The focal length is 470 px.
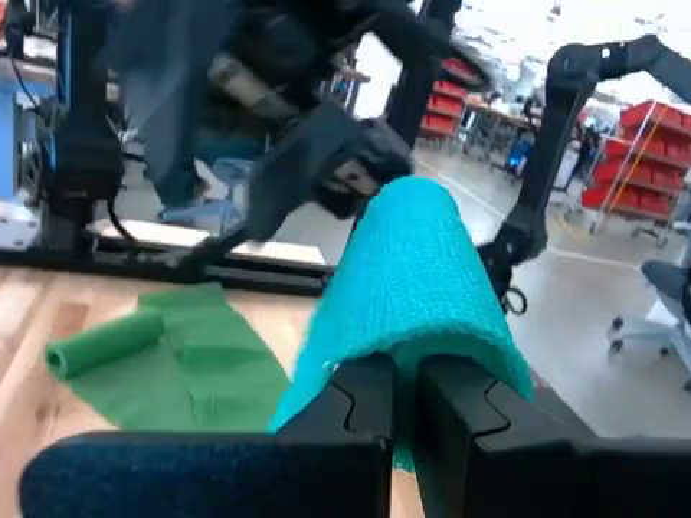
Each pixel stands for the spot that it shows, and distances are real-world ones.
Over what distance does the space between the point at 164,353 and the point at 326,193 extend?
290 mm

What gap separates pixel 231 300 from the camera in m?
0.584

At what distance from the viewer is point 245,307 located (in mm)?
580

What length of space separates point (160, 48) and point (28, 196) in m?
0.565

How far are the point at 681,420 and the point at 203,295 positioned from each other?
101.32 inches

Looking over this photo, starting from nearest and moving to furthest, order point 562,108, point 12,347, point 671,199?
point 12,347 < point 562,108 < point 671,199

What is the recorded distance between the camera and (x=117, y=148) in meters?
0.510

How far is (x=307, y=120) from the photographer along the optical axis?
0.670 feet

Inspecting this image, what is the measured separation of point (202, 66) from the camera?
16.9 centimetres

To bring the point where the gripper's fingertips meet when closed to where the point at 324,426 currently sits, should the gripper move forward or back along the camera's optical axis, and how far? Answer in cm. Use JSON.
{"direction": "back", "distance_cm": 4.9}

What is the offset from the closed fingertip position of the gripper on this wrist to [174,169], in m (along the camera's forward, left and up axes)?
(0.041, 0.066, 0.049)

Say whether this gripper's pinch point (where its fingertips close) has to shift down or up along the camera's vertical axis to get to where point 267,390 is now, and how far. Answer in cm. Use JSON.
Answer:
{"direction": "down", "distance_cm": 10.7}

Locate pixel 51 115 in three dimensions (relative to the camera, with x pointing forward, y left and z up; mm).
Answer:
(484, 306, 149)

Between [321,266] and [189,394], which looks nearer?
[189,394]

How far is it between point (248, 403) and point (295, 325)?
6.32 inches

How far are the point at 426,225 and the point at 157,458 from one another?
10.4 cm

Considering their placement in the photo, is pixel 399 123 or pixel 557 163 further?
pixel 557 163

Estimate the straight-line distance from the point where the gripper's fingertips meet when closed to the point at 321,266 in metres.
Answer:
0.594

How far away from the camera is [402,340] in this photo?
0.283 feet

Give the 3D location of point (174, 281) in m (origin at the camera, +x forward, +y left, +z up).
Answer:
(0.580, 0.212, -0.028)

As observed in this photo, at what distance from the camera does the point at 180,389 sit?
1.371 feet

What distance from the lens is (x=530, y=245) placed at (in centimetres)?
70.1

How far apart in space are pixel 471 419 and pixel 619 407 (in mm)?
2591

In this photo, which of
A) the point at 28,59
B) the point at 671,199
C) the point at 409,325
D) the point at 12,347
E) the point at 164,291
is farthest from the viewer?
the point at 671,199

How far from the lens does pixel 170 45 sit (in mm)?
171

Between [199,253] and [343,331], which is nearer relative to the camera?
[343,331]

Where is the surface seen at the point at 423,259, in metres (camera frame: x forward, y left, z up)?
(0.108, -0.018, 0.000)
